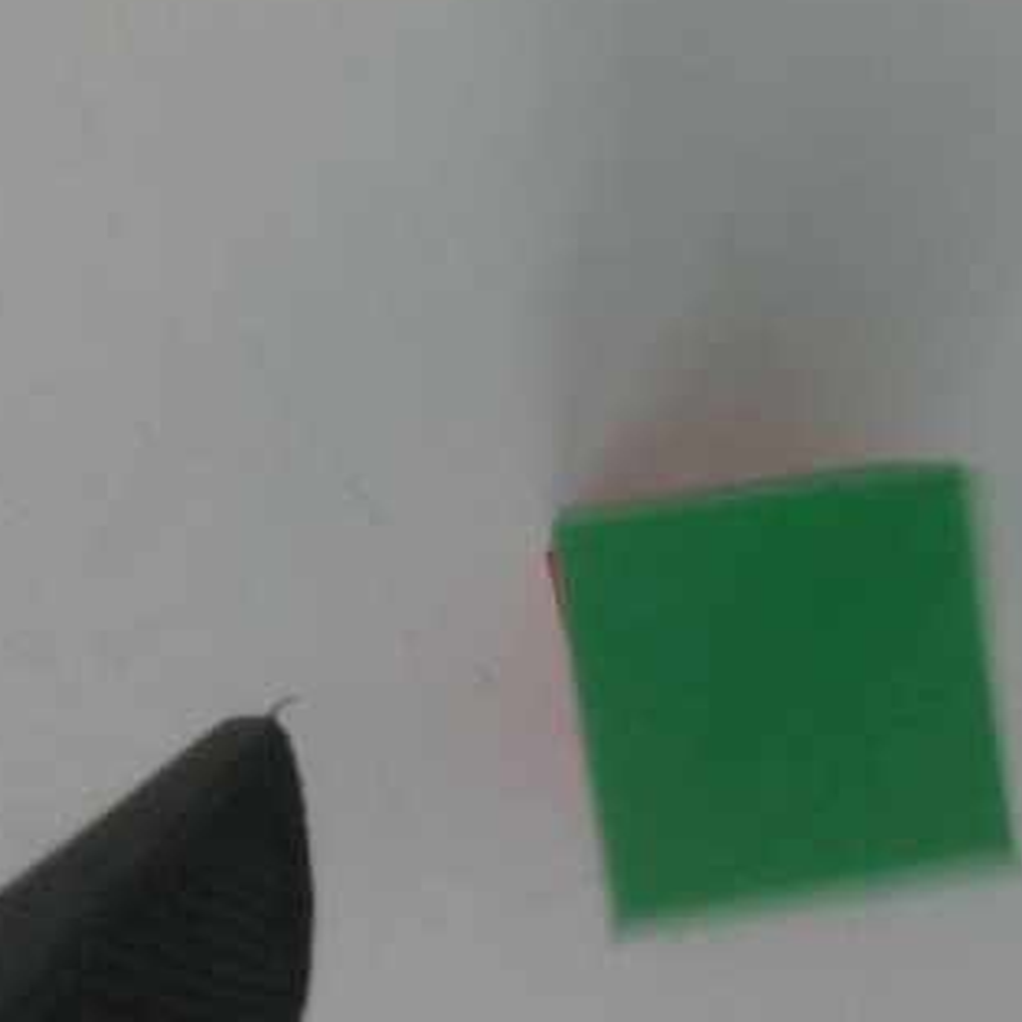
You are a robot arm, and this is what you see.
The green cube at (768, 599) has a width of 4.7 cm.
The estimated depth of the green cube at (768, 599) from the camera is 16.8 cm.
